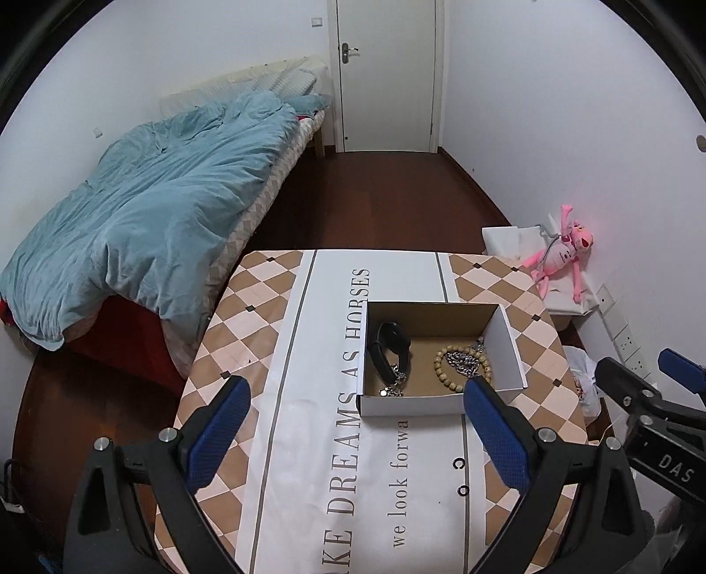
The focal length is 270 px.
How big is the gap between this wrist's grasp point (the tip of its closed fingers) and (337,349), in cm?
23.1

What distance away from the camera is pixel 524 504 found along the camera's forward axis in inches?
1.58

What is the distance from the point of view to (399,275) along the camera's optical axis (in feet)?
1.476

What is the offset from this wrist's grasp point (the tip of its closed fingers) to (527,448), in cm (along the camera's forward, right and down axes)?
(-7.1, 5.2, 0.9)

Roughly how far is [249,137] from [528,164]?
1180mm

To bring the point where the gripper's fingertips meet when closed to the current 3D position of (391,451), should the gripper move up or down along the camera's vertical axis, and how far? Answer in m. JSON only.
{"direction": "down", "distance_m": 0.133}

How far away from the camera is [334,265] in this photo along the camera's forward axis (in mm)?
472

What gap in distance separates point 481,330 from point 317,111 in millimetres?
1868

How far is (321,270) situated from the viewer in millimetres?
463

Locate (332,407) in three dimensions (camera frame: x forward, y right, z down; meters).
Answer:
(0.304, -0.027, 0.127)

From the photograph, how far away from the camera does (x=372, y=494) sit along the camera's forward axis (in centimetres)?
23.3

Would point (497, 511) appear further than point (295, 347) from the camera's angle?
No

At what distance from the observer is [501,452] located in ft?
0.233

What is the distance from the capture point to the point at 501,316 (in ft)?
0.987

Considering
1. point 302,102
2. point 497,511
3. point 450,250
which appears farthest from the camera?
point 302,102

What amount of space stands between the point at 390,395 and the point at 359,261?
250 millimetres

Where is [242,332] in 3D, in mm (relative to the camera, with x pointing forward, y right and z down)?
(379, -167, 48)

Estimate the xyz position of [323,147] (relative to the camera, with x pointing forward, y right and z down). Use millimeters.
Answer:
(2072, -267, -1320)

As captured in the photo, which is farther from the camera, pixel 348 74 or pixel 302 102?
pixel 348 74

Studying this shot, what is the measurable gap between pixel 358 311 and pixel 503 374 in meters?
0.222

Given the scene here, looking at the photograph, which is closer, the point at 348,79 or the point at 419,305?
the point at 419,305

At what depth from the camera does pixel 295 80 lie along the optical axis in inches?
60.29

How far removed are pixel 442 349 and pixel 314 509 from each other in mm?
252

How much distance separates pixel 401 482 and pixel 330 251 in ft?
1.299

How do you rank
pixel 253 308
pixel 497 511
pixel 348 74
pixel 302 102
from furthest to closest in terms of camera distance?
1. pixel 348 74
2. pixel 302 102
3. pixel 253 308
4. pixel 497 511

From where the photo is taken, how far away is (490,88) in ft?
3.471

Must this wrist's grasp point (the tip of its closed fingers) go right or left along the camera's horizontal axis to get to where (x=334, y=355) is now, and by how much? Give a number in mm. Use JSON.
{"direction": "left", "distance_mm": 26}
